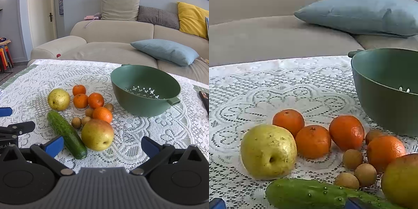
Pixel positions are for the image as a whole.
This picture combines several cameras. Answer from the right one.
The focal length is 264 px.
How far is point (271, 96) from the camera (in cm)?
47.1
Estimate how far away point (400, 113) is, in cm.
30.9
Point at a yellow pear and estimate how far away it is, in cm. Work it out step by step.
Position in the image: (269, 151)
Edges: (239, 151), (297, 151)
Size in pixels = 297 − 239 = 58 px
Actual size ≈ 6.1 cm
Distance = focal length × actual size / size in pixels = 264 × 6.1 / 58 = 27.8 cm
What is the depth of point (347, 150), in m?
0.306
